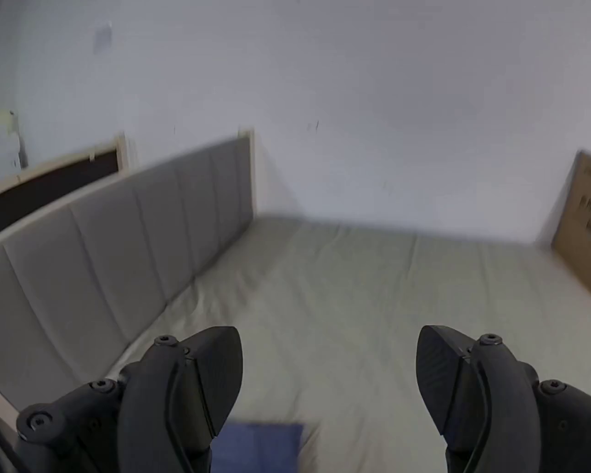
(1) Which of these is closer to the viewer: the spot at x=194, y=256 or the spot at x=435, y=190?
Solution: I'd say the spot at x=194, y=256.
(2) Could you estimate how far the spot at x=400, y=404 is from the camera? No need to be exact.
Solution: It's about 418 mm away.
(3) Find the difference in distance from the camera, the spot at x=109, y=169 versus the spot at x=244, y=333. No need to be exact.
Solution: The spot at x=109, y=169 is farther by 676 mm.
(4) Is the camera more than 700 mm away from the spot at x=261, y=249? Reply YES or NO.
Solution: YES
(5) How much distance separates the camera from the spot at x=157, y=23? No need to be exact.
Solution: 921 mm.
